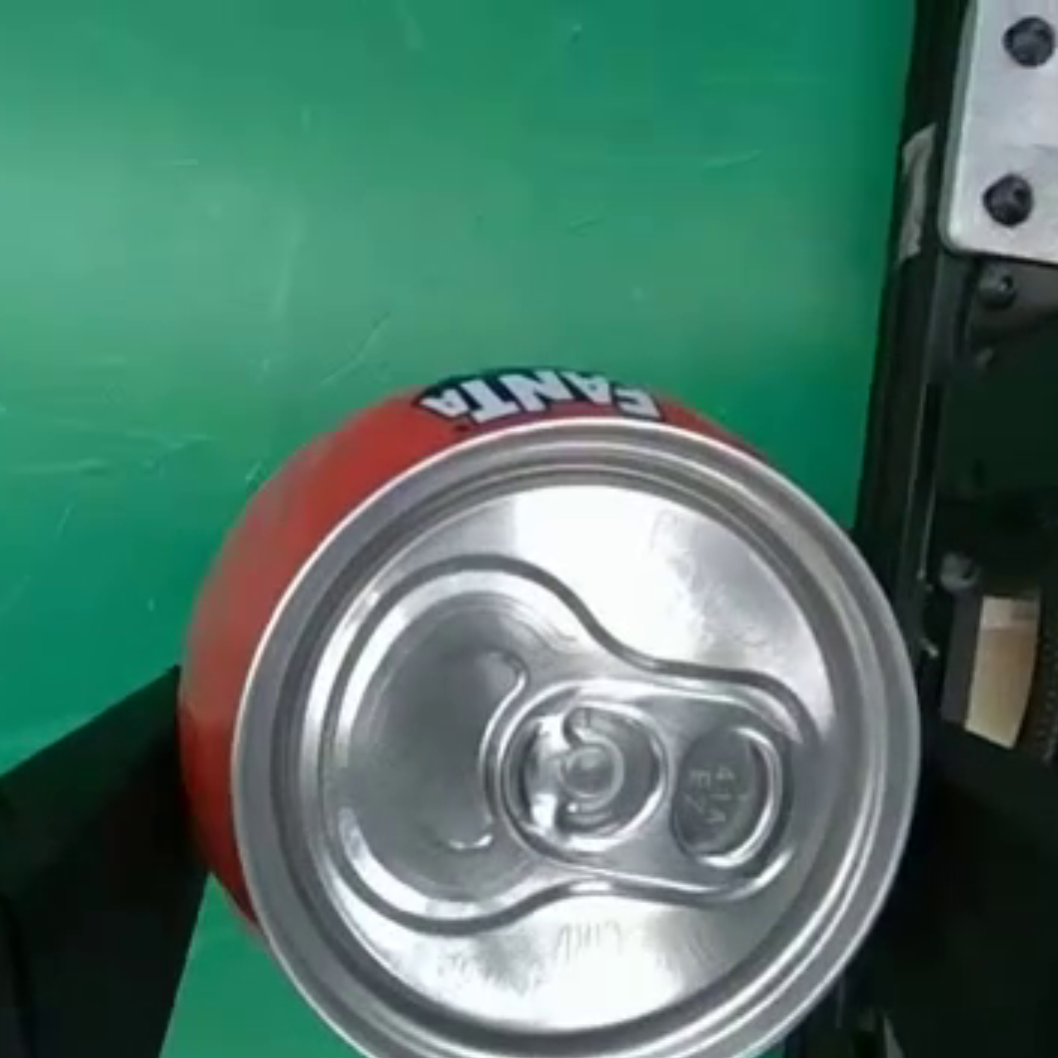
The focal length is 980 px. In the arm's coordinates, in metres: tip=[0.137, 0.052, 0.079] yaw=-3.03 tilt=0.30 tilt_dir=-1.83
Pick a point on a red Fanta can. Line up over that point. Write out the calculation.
Red Fanta can: at (549, 762)
Spot straight below the gripper: (521, 712)
Gap right in the picture ≈ -0.005 m (measured in the arm's xy plane; from this camera angle, the point appears right of the landing spot)
Gap up in the picture ≈ 0.005 m (measured in the arm's xy plane; from this camera angle, the point appears below the landing spot)
Picture right, in the arm's axes = (cos(yaw), sin(yaw)) = (cos(-3.03), sin(-3.03)) = (-0.994, -0.111)
Picture up, in the arm's axes = (-sin(yaw), cos(yaw)) = (0.111, -0.994)
Move = gap right · picture right + gap up · picture up = -0.005 · (-0.994, -0.111) + 0.005 · (0.111, -0.994) = (0.006, -0.004) m
Target = tip + move = (0.137, 0.052) + (0.006, -0.004) = (0.143, 0.048) m
Length of the move = √(0.006² + (-0.004)²) = 0.007 m
Lined up before the move (within 0.02 m)? 0.007 < 0.02, so yes
